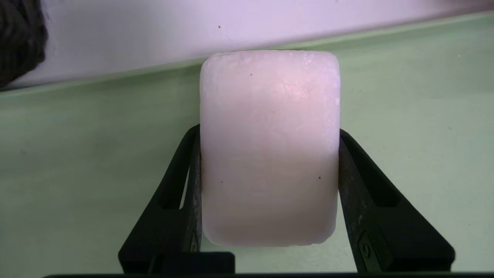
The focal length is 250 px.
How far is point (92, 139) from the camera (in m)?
0.136
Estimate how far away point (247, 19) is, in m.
0.139
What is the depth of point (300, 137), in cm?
11.3
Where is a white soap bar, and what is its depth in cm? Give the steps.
Pixel: (270, 146)
Endpoints: (269, 50), (269, 246)
Size in the image = 246 − 50 = 196 px
True size ≈ 9.2 cm
Depth = focal length × true size / size in the image = 250 × 9.2 / 196 = 11.7 cm
